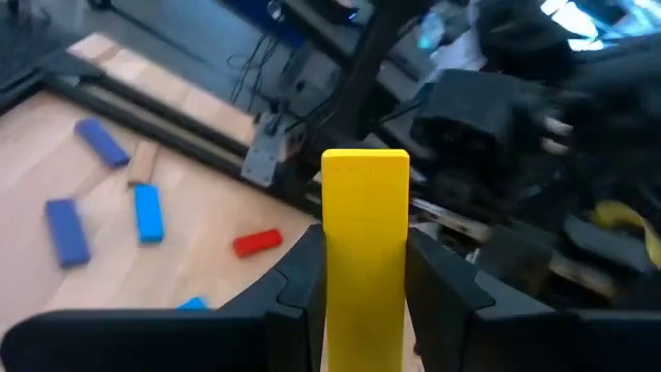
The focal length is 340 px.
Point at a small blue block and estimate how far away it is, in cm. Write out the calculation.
Position in the image: (90, 130)
Opposite edges: (81, 120), (123, 165)
Size in the image = √((123 - 81)² + (165 - 120)²) = 62 px
Physical size ≈ 8.3 cm
Depth = focal length · physical size / size in the image = 340 · 8.3 / 62 = 45.5 cm
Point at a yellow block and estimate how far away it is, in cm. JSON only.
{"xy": [364, 174], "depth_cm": 10.3}
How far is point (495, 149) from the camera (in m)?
0.18
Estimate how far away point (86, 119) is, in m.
0.44
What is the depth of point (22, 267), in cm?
31.3
